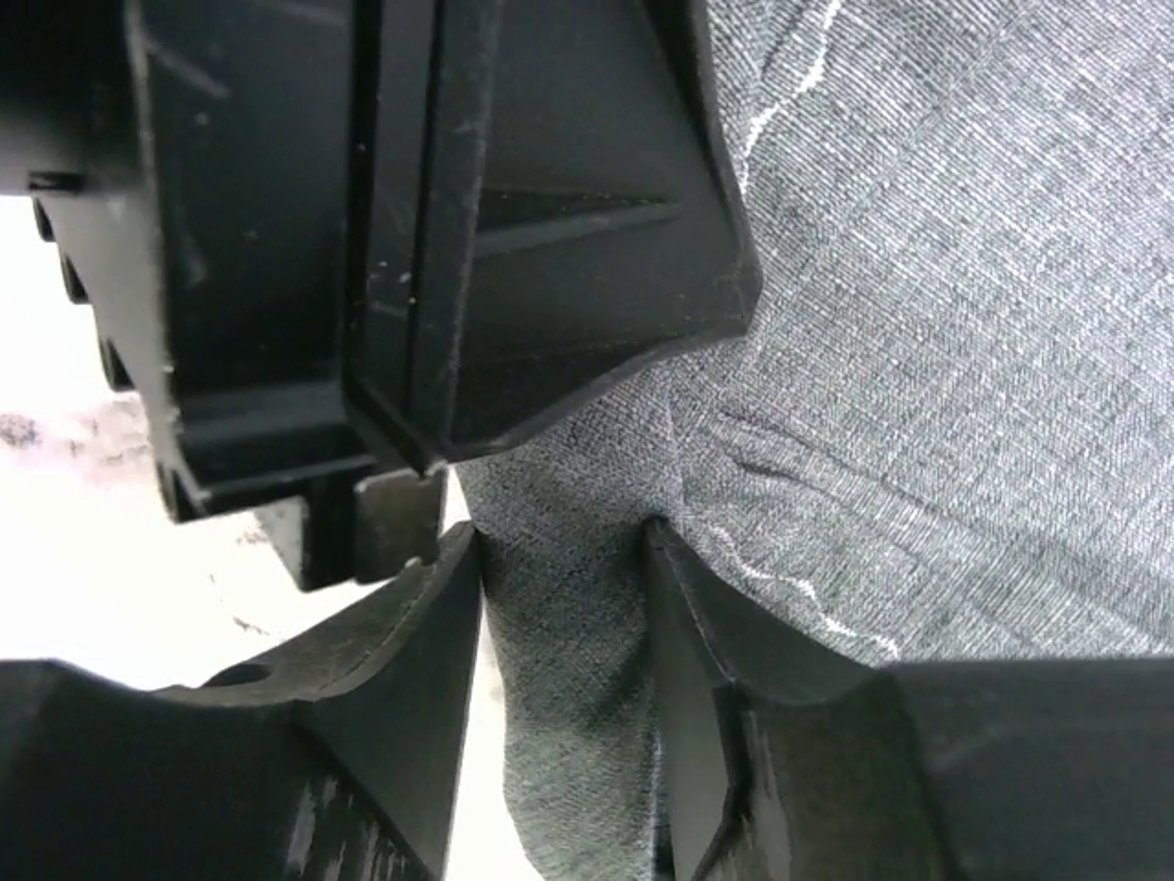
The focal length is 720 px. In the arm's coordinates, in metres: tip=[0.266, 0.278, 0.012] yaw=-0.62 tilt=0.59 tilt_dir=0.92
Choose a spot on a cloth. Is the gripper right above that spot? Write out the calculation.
Cloth: pixel (923, 467)
Going straight down, the gripper lands at: (562, 539)
Error right in the image ≈ 0.074 m
Error up in the image ≈ 0.015 m
Image right, in the arm's axes = (cos(yaw), sin(yaw)) = (cos(-0.62), sin(-0.62)) = (0.814, -0.581)
Image up, in the arm's axes = (-sin(yaw), cos(yaw)) = (0.581, 0.814)
Move = error right * image right + error up * image up = 0.074 * (0.814, -0.581) + 0.015 * (0.581, 0.814) = (0.069, -0.031) m
Target = tip + move = (0.266, 0.278) + (0.069, -0.031) = (0.335, 0.247) m
Length of the move = sqrt(0.069^2 + (-0.031)^2) = 0.076 m
Lined up (within 0.02 m)? 0.076 >= 0.02, so no
